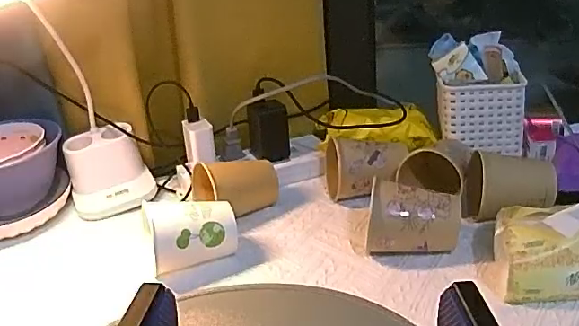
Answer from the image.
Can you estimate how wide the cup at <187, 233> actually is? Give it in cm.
~8.1cm.
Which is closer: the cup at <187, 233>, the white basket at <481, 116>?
The cup.
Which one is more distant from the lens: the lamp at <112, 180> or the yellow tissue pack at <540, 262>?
The lamp.
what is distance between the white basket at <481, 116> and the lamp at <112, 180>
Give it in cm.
~44.2cm.
